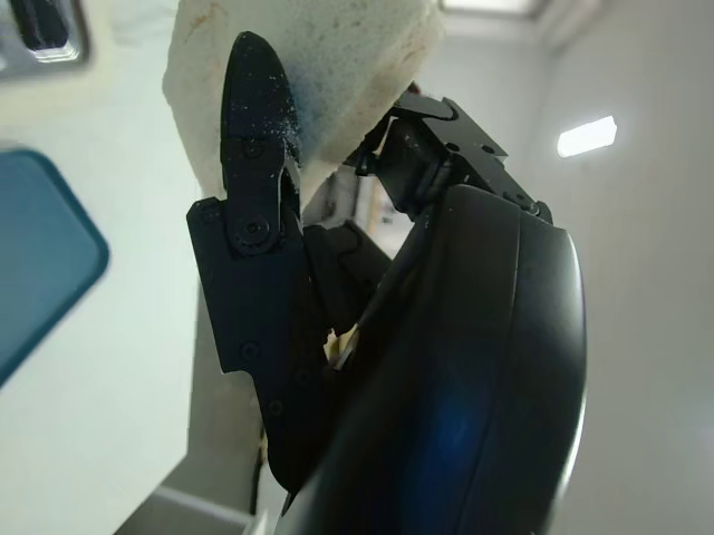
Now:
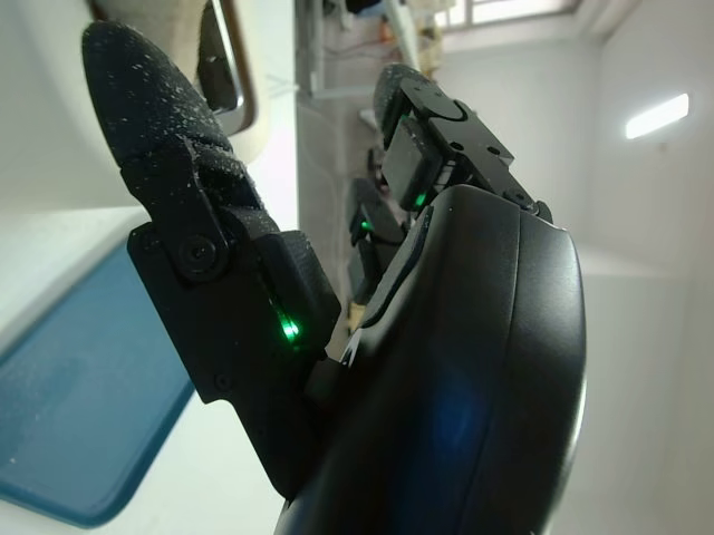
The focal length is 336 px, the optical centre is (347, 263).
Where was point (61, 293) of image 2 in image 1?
out of view
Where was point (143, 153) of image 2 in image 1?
on the gripper
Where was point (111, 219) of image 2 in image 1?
out of view
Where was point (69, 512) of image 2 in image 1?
out of view
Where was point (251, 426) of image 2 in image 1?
on the gripper
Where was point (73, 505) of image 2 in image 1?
out of view
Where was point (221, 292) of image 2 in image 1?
on the gripper
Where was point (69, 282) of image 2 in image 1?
out of view
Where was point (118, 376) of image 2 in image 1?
out of view
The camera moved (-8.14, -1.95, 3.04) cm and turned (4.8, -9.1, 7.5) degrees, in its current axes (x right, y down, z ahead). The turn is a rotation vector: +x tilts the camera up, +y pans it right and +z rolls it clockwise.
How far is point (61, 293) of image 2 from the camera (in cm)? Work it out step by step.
Match in image 1: out of view, so can't triangulate
Estimated depth ≈ 25.0 cm
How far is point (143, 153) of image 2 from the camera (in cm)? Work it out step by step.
Match in image 1: it moves with the camera, so can't triangulate
Estimated depth ≈ 6.9 cm
